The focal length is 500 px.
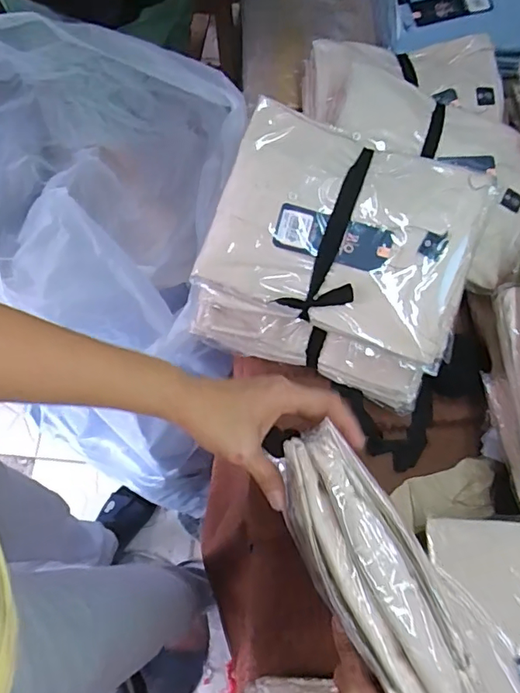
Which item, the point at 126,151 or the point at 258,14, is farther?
the point at 126,151

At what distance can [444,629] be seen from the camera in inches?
14.49

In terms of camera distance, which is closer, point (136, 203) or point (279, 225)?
point (279, 225)

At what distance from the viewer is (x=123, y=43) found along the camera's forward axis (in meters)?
0.720

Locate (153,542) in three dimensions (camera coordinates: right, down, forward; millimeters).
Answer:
(-251, 461, 1188)

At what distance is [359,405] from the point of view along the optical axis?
645mm

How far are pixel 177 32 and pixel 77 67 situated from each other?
10.72 inches

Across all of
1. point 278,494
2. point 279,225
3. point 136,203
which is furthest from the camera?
point 136,203

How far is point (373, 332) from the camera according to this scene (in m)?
0.534

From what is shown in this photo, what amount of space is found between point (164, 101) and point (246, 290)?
1.468 feet

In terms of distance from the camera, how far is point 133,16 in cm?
74.4

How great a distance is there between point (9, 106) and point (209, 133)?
337 mm

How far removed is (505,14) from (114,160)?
733mm

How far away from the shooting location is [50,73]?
2.692 feet

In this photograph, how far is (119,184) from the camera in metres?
1.076

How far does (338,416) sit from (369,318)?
6.45 inches

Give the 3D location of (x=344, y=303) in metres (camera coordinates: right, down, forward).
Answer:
(0.091, -0.046, 0.540)

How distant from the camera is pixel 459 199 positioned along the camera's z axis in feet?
1.750

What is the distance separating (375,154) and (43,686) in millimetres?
634

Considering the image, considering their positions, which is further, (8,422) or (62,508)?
(8,422)

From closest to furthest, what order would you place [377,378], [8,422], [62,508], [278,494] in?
[278,494] → [377,378] → [62,508] → [8,422]

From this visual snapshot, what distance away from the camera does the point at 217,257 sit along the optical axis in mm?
536

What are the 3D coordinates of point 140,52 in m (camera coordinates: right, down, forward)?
(-0.172, -0.422, 0.723)
